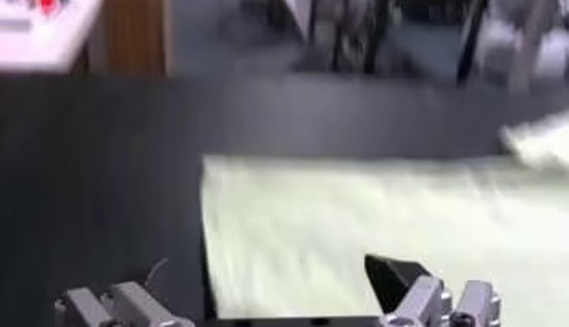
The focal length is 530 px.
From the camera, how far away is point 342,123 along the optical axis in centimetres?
59.8

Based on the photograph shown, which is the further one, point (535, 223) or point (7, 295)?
point (535, 223)

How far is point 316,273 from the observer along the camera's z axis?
15.23 inches

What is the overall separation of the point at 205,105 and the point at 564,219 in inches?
14.64

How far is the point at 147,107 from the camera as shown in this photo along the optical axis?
0.584 meters

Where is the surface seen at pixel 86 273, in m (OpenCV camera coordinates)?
(-0.138, 0.076, 0.363)

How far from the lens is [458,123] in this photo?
63.0cm

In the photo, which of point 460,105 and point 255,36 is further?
point 255,36

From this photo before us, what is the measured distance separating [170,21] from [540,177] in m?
0.791

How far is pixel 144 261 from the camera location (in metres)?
0.379

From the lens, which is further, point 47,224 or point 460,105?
point 460,105

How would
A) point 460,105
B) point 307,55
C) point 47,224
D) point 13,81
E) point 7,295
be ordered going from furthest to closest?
point 307,55 → point 460,105 → point 13,81 → point 47,224 → point 7,295

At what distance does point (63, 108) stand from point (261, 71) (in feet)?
7.561

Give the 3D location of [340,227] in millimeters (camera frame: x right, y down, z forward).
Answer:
(45, 51, 435)

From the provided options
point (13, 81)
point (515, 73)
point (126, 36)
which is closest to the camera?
point (13, 81)

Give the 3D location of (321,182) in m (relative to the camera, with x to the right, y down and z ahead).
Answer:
(0.032, 0.017, 0.485)

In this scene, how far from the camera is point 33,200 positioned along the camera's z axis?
16.59 inches

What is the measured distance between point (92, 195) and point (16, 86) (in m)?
0.246

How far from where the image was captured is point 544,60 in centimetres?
283.7

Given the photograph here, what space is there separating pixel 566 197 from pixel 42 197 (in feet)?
1.529

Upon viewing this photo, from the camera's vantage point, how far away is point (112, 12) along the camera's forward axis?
3.923 feet

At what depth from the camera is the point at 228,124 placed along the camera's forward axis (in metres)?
0.566

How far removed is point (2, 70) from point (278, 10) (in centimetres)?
309.8
